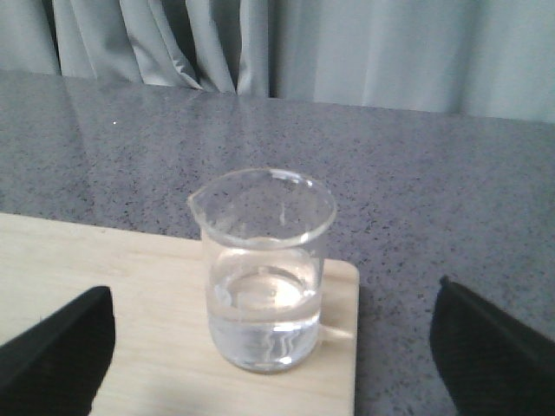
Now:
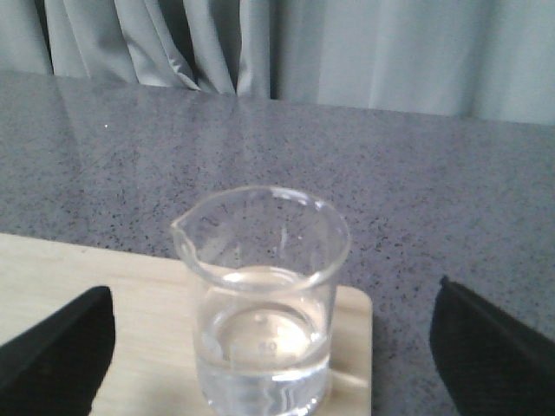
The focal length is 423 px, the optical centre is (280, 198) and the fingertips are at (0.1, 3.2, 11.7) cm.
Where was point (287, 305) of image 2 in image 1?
[285, 269]
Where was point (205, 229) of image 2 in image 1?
[215, 203]
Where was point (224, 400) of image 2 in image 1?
[232, 346]
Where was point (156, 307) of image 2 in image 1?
[171, 277]
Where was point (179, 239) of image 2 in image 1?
[196, 210]
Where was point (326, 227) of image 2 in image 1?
[316, 200]
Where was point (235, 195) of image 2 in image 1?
[240, 175]
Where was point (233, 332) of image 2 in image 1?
[240, 290]
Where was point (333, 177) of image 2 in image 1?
[328, 168]
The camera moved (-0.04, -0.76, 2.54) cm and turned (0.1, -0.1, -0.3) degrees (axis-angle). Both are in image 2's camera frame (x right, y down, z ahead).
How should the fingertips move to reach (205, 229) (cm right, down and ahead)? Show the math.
Match in image 1: (215, 203)
Lens distortion: small
Without the rotation = (215, 203) rotated by (-0.1, 0.1, 0.3) degrees = (216, 203)
Disparity in y = 203 - 229 = -26 px
Pixels from centre = 203 - 198 = 5 px
Depth = (focal length * move down - pixels from centre * move ahead) / disparity = (423 * (-0.76) - 5 * 2.54) / (-26) = (-321.48 - 12.7) / (-26) = -334.18 / (-26) = 12.9 cm
Right of the camera = (x - centre x) * depth / focal length = (205 - 280) * 12.9 / 423 = -2.3 cm
Down from the camera = (y - centre y) * depth / focal length = (229 - 198) * 12.9 / 423 = 0.9 cm
Offset = (right, down, depth) - fingertips = (-2.3, 0.9, 12.9) - (0.1, 3.2, 11.7) = (-2.4, -2.3, 1.2) cm
Would closing now pinch that exact spot? no
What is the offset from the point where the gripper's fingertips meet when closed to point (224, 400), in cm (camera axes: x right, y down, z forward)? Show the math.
Match in image 1: (232, 346)
Lens distortion: small
Without the rotation = (232, 346) rotated by (-0.1, 0.1, 0.3) degrees = (232, 347)
Disparity in y = 347 - 400 = -53 px
Pixels from centre = 347 - 198 = 149 px
Depth = (focal length * move down - pixels from centre * move ahead) / disparity = (423 * (-0.76) - 149 * 2.54) / (-53) = (-321.48 - 378.46) / (-53) = -699.94 / (-53) = 13.2 cm
Right of the camera = (x - centre x) * depth / focal length = (224 - 280) * 13.2 / 423 = -1.7 cm
Down from the camera = (y - centre y) * depth / focal length = (400 - 198) * 13.2 / 423 = 6.3 cm
Offset = (right, down, depth) - fingertips = (-1.7, 6.3, 13.2) - (0.1, 3.2, 11.7) = (-1.8, 3.1, 1.5) cm
Would closing now pinch that exact spot? no
